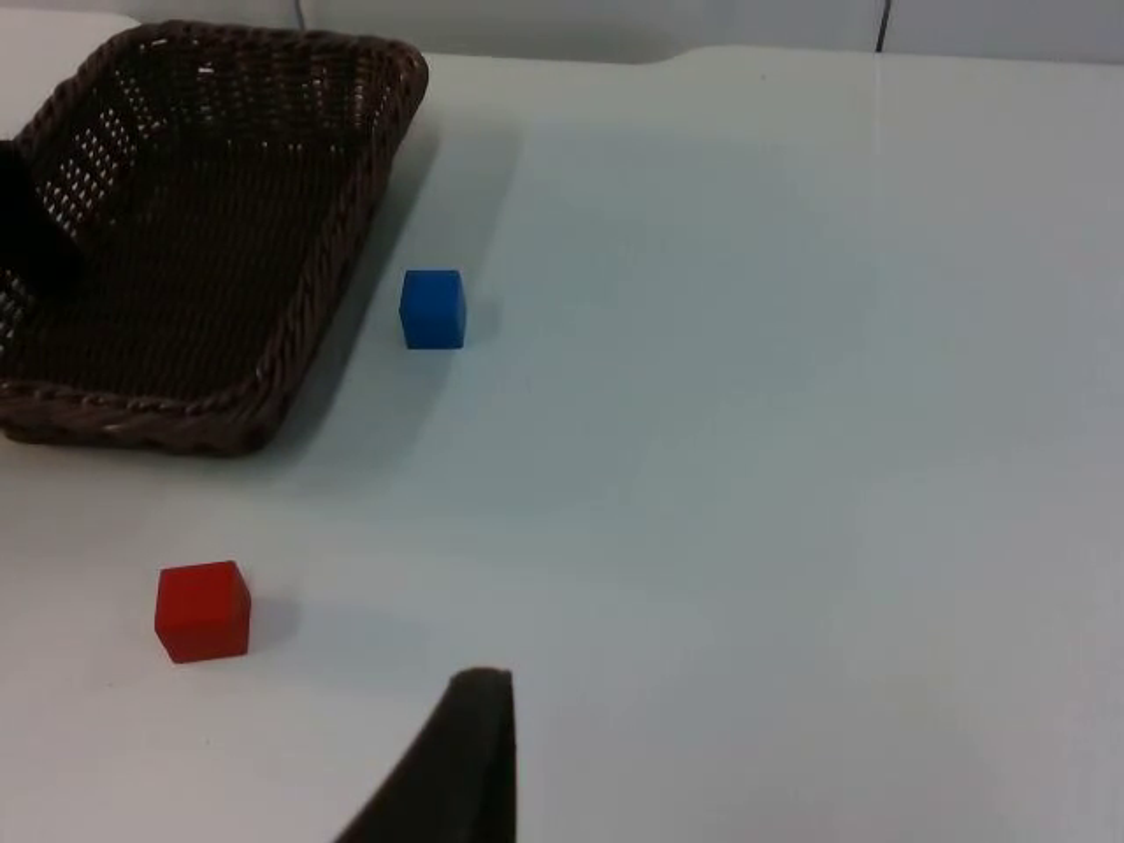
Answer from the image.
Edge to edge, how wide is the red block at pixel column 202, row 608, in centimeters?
~3.6 centimeters
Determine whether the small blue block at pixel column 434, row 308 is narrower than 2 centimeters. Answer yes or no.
No
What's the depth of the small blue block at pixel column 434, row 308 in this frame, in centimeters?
~52.7 centimeters
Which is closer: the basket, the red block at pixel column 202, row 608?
The red block
